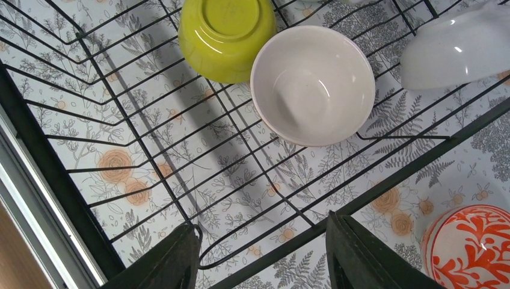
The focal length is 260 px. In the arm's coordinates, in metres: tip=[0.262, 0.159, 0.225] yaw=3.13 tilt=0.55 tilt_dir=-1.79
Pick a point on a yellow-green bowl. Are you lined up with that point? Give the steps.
Yellow-green bowl: pixel (227, 27)
Going straight down, the gripper lands at: (241, 191)
Gap right in the picture ~ -0.017 m
Gap up in the picture ~ 0.164 m
Picture right, in the arm's axes = (cos(yaw), sin(yaw)) = (cos(3.13), sin(3.13)) = (-1.000, 0.012)
Picture up, in the arm's axes = (-sin(yaw), cos(yaw)) = (-0.012, -1.000)
Move = gap right * picture right + gap up * picture up = -0.017 * (-1.000, 0.012) + 0.164 * (-0.012, -1.000) = (0.015, -0.164) m
New position = tip + move = (0.262, 0.159) + (0.015, -0.164) = (0.277, -0.005) m
Distance to move = sqrt(0.015**2 + (-0.164)**2) = 0.165 m
Lined up (within 0.02 m)? 0.165 >= 0.02, so no
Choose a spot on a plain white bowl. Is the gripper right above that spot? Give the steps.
Plain white bowl: pixel (312, 81)
Going straight down, the gripper lands at: (241, 191)
Gap right in the picture ~ 0.077 m
Gap up in the picture ~ 0.124 m
Picture right, in the arm's axes = (cos(yaw), sin(yaw)) = (cos(3.13), sin(3.13)) = (-1.000, 0.012)
Picture up, in the arm's axes = (-sin(yaw), cos(yaw)) = (-0.012, -1.000)
Move = gap right * picture right + gap up * picture up = 0.077 * (-1.000, 0.012) + 0.124 * (-0.012, -1.000) = (-0.078, -0.123) m
New position = tip + move = (0.262, 0.159) + (-0.078, -0.123) = (0.184, 0.036) m
Distance to move = sqrt((-0.078)**2 + (-0.123)**2) = 0.146 m
Lined up (within 0.02 m)? 0.146 >= 0.02, so no
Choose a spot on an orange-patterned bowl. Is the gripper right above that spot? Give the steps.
Orange-patterned bowl: pixel (466, 237)
Going straight down, the gripper lands at: (241, 191)
Gap right in the picture ~ 0.272 m
Gap up in the picture ~ -0.057 m
Picture right, in the arm's axes = (cos(yaw), sin(yaw)) = (cos(3.13), sin(3.13)) = (-1.000, 0.012)
Picture up, in the arm's axes = (-sin(yaw), cos(yaw)) = (-0.012, -1.000)
Move = gap right * picture right + gap up * picture up = 0.272 * (-1.000, 0.012) + (-0.057) * (-0.012, -1.000) = (-0.271, 0.060) m
New position = tip + move = (0.262, 0.159) + (-0.271, 0.060) = (-0.009, 0.219) m
Distance to move = sqrt((-0.271)**2 + 0.060**2) = 0.278 m
Lined up (within 0.02 m)? 0.278 >= 0.02, so no
